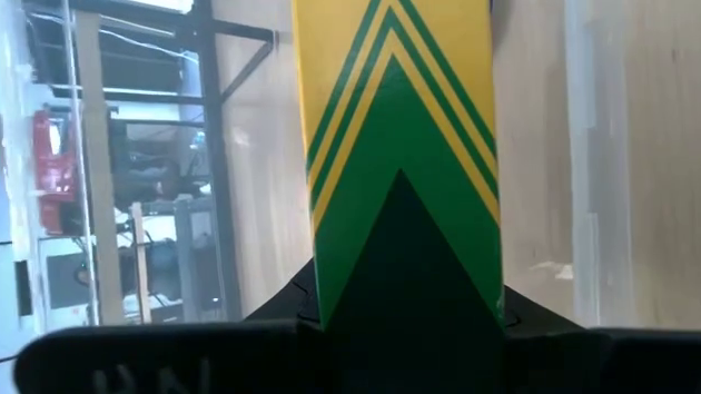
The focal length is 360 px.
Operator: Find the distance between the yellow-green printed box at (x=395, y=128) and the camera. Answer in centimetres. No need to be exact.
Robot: around 6 centimetres
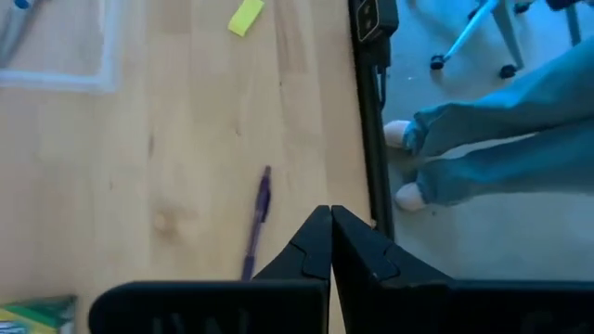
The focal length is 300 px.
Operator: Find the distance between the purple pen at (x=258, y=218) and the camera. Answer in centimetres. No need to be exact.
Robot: around 32 centimetres
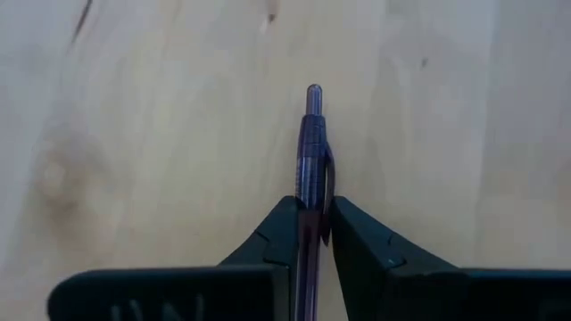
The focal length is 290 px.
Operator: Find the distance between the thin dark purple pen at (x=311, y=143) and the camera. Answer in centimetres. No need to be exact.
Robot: around 11 centimetres
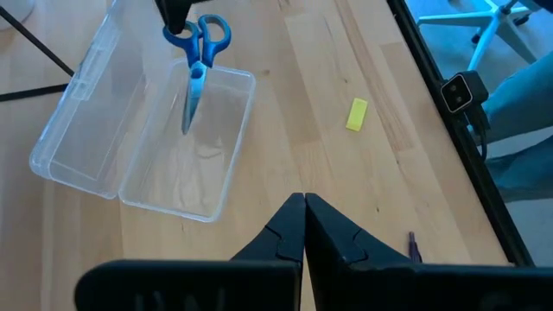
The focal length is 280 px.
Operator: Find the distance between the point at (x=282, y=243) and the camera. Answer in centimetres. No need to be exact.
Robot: around 7 centimetres
